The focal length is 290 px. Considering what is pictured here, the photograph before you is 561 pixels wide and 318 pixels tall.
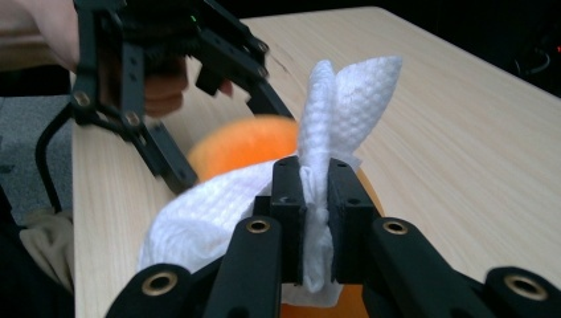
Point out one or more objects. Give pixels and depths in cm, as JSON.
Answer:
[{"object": "ball", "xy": [244, 147], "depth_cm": 12.1}]

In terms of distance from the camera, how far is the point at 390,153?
0.298 meters

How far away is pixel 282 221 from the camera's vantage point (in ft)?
0.235

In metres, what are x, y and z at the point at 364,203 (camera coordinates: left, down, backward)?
(-0.021, 0.011, -0.072)

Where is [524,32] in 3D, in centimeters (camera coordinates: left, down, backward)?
(-107.6, -55.7, -125.9)

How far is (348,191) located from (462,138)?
0.313m

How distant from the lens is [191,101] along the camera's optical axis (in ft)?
1.099

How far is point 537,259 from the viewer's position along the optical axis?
22.4 centimetres

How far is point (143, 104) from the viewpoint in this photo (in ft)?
0.468

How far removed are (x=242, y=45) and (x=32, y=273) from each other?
28.3 centimetres

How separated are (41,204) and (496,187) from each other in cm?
129.9

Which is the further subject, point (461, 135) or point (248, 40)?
point (461, 135)

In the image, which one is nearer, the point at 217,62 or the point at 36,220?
the point at 217,62

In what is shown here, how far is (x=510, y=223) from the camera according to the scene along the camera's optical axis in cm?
24.6

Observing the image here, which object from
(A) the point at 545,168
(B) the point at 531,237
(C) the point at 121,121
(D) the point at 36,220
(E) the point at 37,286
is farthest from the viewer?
(D) the point at 36,220

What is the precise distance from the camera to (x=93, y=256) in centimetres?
19.8

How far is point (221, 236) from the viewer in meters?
0.085

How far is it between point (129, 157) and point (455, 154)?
1.081 feet
